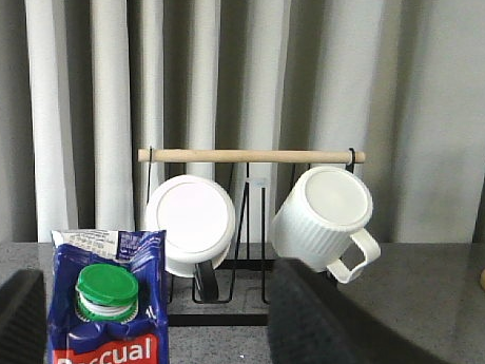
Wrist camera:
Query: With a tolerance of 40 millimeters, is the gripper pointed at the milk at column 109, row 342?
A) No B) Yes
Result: A)
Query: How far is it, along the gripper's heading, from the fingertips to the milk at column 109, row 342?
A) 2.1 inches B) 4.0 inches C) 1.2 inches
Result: B)
